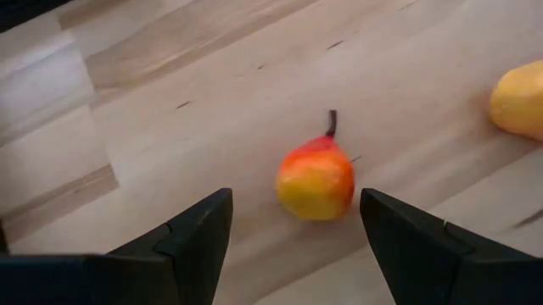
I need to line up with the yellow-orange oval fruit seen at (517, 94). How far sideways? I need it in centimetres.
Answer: 8.3 centimetres right.
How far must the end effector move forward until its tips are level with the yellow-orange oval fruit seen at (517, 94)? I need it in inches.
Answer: 0.4 inches.
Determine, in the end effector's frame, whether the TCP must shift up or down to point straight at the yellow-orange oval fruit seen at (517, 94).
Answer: Up.
